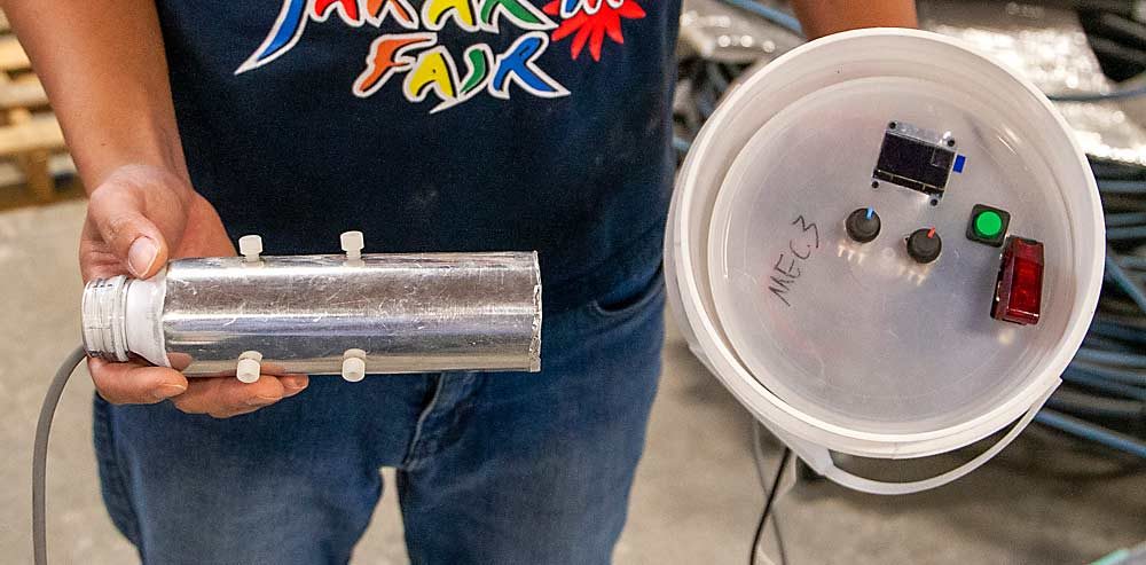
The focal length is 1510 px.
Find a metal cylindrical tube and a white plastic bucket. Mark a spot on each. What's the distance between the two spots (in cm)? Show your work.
Metal cylindrical tube: pixel (327, 315), depth ≈ 64.8 cm
White plastic bucket: pixel (872, 297), depth ≈ 70.0 cm
Gap in the image plane ≈ 24.4 cm
Depth gap = 70.0 - 64.8 = 5.2 cm
Straight-line distance = sqrt(gap in the image plane^2 + depth gap^2) = sqrt(24.4^2 + 5.2^2) = 24.9 cm
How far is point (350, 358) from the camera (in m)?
0.651
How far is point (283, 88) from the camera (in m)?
0.708
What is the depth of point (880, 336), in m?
0.697
